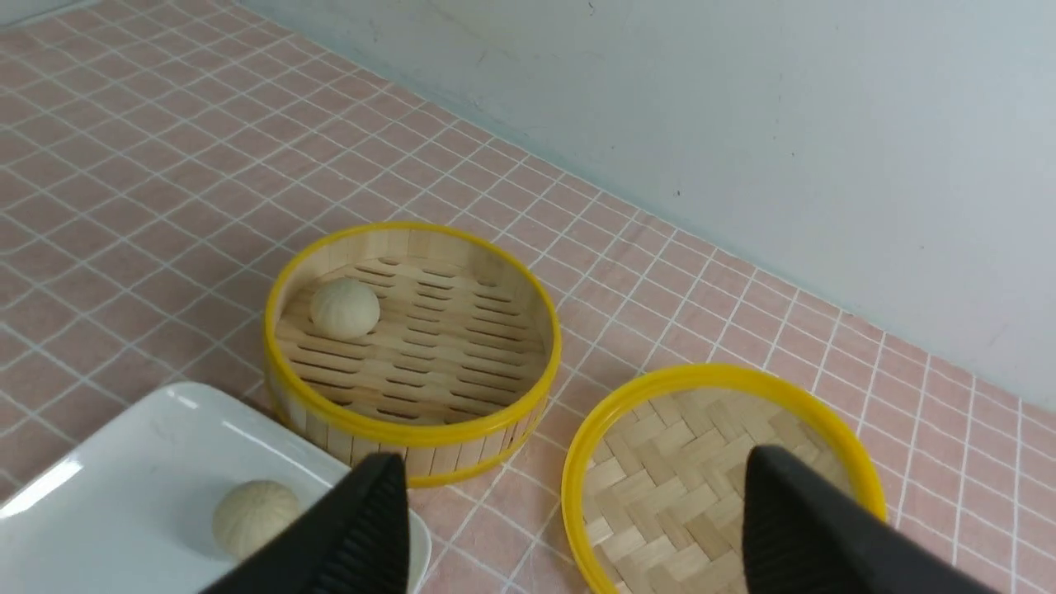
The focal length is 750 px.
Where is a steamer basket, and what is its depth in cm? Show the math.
Position in the image: (426, 390)
Endpoints: (269, 299), (546, 399)
Apparent size = sqrt((546 - 269)**2 + (399 - 299)**2) = 294 px
True size ~ 22.0 cm
Depth = focal length * true size / apparent size = 750 * 22.0 / 294 = 56.1 cm
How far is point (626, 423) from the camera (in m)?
0.599
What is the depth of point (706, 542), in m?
0.538
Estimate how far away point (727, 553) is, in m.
0.530
